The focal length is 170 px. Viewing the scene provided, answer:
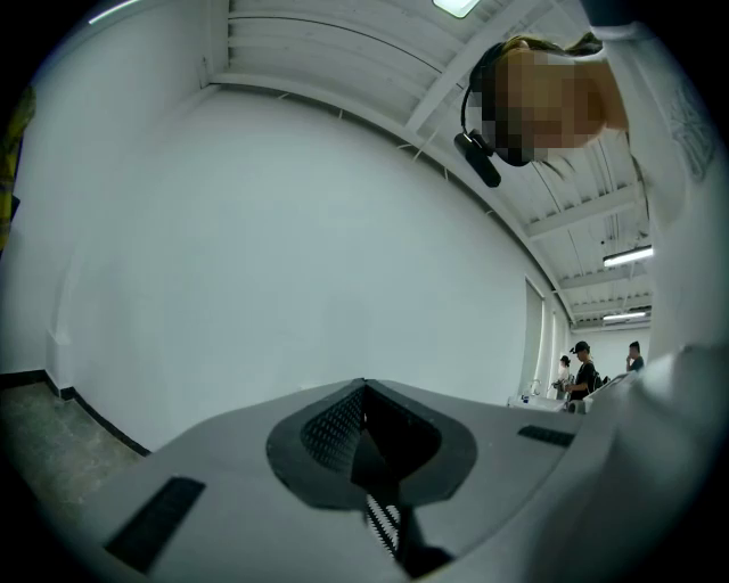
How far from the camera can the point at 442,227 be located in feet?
4.135

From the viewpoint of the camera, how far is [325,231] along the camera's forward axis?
2.920 ft

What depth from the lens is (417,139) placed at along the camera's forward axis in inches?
45.39

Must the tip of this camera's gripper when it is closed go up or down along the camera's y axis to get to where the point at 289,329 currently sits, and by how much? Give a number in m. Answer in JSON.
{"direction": "down", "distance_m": 0.112}

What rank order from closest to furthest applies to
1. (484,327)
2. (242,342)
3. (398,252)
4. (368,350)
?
(242,342), (368,350), (398,252), (484,327)

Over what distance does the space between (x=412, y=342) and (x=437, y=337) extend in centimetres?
21.0

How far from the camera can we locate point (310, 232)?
2.815ft

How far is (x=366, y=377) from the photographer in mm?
839

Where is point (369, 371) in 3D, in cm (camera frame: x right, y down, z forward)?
(3.1, 40.8, 85.1)

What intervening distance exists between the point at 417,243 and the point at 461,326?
2.263 feet

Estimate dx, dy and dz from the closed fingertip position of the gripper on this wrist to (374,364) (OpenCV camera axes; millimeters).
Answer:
(47, 322, 757)

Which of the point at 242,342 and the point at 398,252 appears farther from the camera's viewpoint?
the point at 398,252

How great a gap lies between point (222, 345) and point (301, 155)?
1197 mm

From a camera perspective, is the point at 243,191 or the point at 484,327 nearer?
the point at 243,191

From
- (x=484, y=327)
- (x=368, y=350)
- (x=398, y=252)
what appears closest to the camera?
(x=368, y=350)

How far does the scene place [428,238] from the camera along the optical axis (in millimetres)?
1173

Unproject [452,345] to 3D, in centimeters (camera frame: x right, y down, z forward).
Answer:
(62.3, 36.3, 110.0)

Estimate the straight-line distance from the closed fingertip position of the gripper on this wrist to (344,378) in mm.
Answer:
788

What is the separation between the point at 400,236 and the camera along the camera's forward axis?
3.533 feet

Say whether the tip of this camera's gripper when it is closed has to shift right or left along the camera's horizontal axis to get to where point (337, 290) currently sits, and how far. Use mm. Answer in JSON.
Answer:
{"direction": "left", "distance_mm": 140}

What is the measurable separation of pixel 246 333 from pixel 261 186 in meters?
0.795

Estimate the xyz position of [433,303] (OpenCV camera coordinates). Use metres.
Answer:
(0.460, 0.064, 1.086)

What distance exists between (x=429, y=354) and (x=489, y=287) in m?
0.937

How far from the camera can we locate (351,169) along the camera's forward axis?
3.387 ft

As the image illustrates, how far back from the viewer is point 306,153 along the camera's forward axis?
929 millimetres

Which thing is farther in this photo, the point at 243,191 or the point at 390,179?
the point at 390,179

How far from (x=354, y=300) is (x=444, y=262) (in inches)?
30.06
